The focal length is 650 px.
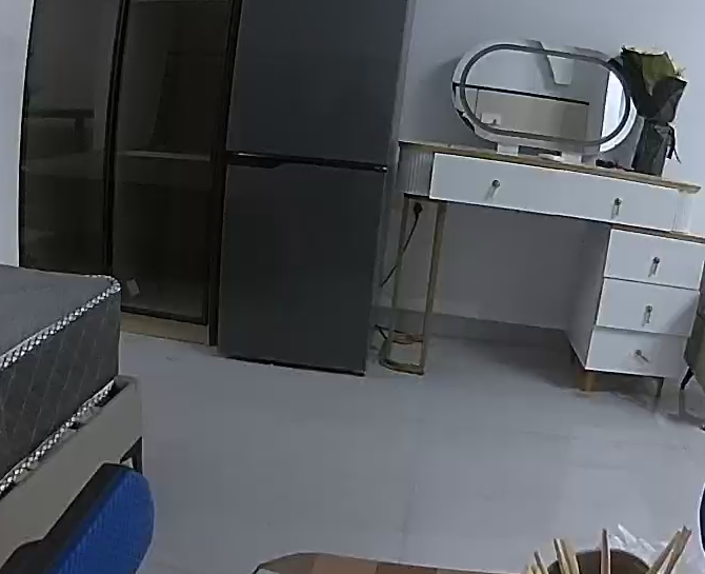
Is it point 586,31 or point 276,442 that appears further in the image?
point 586,31

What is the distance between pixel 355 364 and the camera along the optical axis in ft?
6.634

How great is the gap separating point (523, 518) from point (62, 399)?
38.09 inches

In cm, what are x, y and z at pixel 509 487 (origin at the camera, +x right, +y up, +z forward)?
(36.5, -47.3, 145.1)

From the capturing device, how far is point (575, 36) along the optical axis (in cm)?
214.6

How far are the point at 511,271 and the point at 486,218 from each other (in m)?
0.226

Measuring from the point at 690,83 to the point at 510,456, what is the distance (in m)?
1.569

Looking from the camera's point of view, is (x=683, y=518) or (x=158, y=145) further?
(x=158, y=145)

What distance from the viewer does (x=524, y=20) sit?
2.163 m

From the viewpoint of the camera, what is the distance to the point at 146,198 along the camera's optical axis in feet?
6.767

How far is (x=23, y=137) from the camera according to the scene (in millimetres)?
2070

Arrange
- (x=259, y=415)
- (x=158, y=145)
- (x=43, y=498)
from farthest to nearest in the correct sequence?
(x=158, y=145), (x=259, y=415), (x=43, y=498)

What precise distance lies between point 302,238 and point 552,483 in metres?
0.988

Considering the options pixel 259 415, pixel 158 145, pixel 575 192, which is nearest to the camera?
pixel 259 415

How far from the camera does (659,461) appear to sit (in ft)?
5.207

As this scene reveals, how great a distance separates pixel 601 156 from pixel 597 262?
17.79 inches

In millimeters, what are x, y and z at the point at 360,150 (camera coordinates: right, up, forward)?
(19, 389, 1825)

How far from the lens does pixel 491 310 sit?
2.475 metres

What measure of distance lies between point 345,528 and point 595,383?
4.012ft

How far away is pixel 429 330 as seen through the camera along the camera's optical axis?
245.5 cm

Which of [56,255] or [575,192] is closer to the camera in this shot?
[575,192]

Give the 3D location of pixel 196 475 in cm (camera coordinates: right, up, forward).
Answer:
(-35.5, -41.6, 138.1)

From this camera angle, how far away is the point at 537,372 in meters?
2.191
